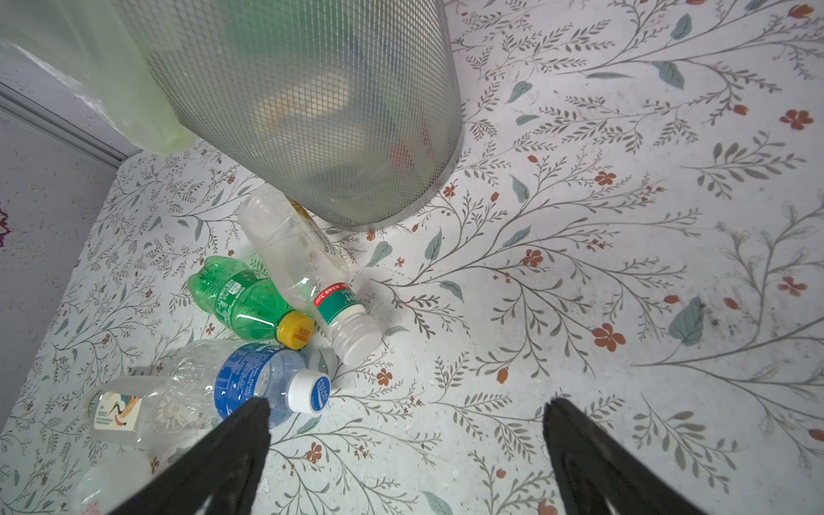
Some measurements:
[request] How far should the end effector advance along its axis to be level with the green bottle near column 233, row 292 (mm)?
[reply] approximately 172 millimetres
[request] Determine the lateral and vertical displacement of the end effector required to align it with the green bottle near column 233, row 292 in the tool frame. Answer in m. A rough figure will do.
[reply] left: 0.17 metres, down: 0.07 metres
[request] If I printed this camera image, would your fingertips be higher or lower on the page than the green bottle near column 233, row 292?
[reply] lower
